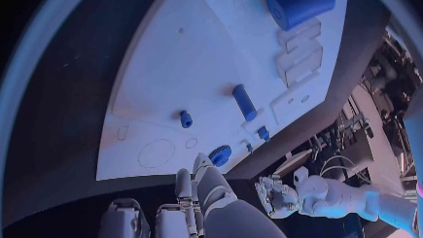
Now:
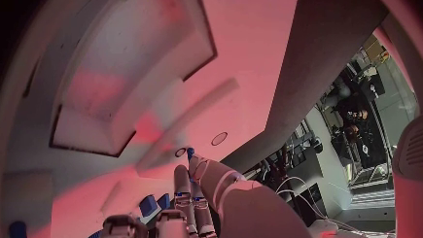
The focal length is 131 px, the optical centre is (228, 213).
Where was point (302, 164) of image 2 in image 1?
[353, 146]
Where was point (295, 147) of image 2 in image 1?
[345, 128]
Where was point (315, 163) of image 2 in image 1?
[366, 146]
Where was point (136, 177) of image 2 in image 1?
[269, 107]
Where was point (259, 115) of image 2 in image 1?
[322, 88]
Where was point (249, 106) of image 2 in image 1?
[319, 83]
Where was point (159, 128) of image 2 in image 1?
[290, 85]
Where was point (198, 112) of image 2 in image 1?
[304, 82]
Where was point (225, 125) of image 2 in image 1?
[309, 91]
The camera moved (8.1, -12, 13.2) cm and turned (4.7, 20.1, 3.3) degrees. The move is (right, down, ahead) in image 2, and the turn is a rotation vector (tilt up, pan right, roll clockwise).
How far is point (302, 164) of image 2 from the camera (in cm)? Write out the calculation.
In image 1: (353, 146)
Lens distortion: too large to triangulate
Estimated depth ≈ 129.5 cm
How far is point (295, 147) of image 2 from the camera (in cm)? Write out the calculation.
In image 1: (345, 128)
Lens distortion: too large to triangulate
Estimated depth ≈ 125.3 cm
